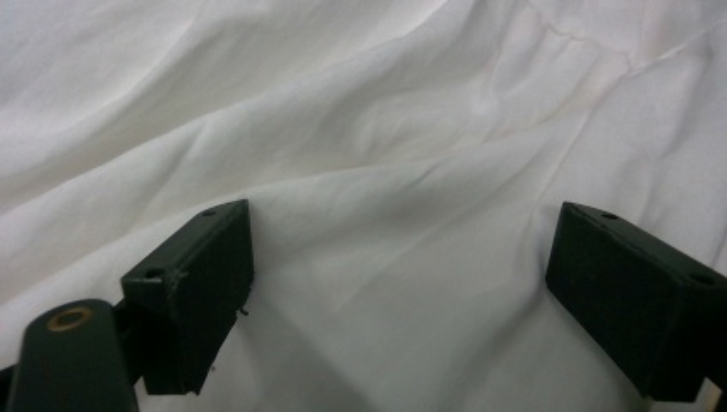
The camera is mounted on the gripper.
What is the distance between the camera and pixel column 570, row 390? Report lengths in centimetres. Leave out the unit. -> 12.6
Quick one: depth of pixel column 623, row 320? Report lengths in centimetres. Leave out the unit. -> 7.7
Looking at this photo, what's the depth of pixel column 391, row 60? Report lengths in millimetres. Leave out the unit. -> 146
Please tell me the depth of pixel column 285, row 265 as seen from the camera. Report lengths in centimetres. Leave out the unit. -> 13.3
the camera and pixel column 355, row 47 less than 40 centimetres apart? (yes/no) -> Yes
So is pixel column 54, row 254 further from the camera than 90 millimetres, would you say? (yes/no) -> Yes
